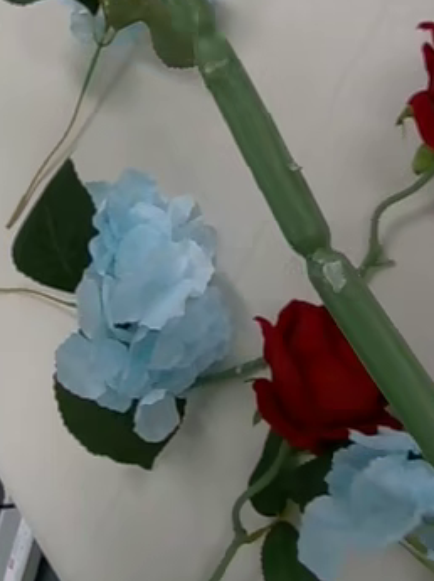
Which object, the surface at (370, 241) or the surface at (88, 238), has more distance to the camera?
the surface at (88, 238)

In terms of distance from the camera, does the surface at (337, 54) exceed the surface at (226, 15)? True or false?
False.

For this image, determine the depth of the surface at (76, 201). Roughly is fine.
Maybe 425 millimetres.

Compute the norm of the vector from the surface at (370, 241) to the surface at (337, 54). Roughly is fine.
About 125 millimetres.

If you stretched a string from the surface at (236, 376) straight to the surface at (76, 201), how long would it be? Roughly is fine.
It's about 153 millimetres.

